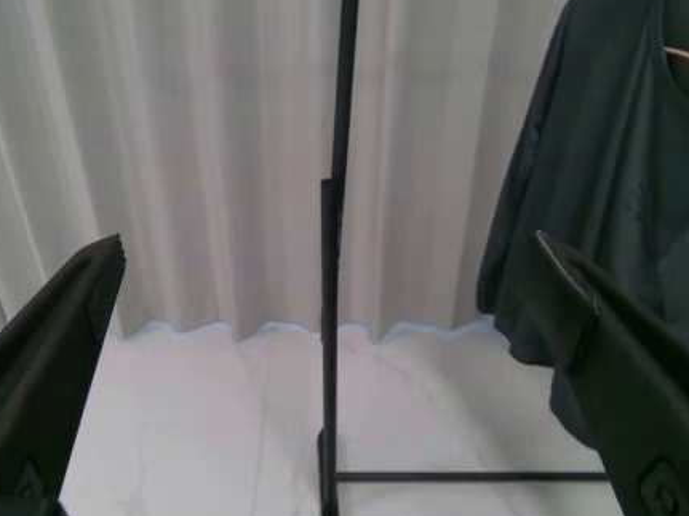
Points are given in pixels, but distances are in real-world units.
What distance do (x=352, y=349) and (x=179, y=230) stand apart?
62.5cm

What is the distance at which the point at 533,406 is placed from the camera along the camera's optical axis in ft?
4.628

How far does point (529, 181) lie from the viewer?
2.828 ft

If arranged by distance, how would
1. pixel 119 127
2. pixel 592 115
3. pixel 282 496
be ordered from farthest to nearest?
pixel 119 127
pixel 282 496
pixel 592 115

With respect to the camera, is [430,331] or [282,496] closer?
[282,496]

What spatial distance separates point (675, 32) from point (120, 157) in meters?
1.223

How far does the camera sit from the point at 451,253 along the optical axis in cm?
154.7

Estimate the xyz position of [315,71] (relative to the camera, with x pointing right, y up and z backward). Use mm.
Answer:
(-74, 456, -1270)

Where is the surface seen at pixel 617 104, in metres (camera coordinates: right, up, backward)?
(0.369, 0.210, -0.758)

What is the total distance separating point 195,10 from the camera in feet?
3.905

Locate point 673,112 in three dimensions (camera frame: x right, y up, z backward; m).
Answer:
(0.417, 0.186, -0.718)

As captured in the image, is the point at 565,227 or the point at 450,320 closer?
the point at 565,227

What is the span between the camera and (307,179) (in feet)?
4.635

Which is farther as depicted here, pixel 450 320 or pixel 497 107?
pixel 450 320

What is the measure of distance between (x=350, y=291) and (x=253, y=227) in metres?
0.363

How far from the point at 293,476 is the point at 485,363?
670 mm

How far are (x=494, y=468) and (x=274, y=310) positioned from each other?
0.780 metres

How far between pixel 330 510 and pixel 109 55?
1.181m

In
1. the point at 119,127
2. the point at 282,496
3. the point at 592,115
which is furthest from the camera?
the point at 119,127

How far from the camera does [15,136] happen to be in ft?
4.114

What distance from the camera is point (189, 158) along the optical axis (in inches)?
54.44

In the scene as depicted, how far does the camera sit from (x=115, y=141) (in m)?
1.340

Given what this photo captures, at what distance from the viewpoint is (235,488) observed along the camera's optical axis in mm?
1139
